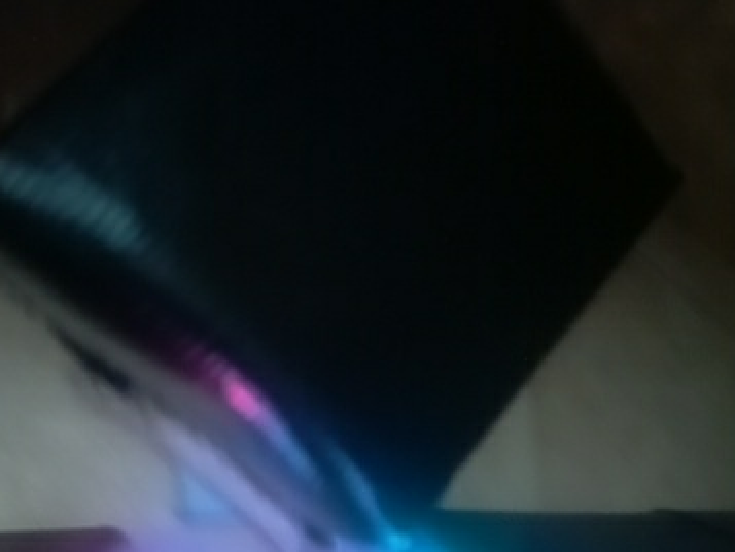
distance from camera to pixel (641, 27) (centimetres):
8.8
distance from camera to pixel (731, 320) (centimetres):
8.9
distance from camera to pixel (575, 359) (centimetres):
8.0
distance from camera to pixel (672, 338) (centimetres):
8.6
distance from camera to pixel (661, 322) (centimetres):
8.6
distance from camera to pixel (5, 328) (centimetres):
6.4
